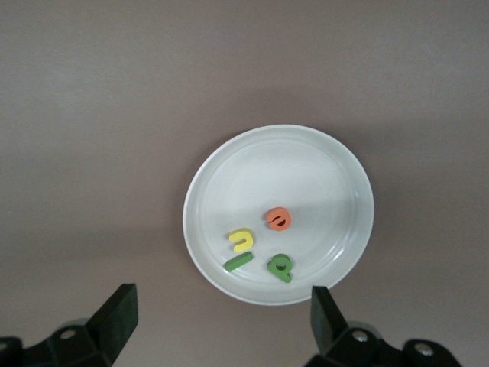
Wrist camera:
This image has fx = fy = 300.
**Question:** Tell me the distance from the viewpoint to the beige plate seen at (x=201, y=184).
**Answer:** 29.7cm.

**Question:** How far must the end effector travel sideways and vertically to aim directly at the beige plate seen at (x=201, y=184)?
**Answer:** Left: 3.3cm / up: 4.4cm.

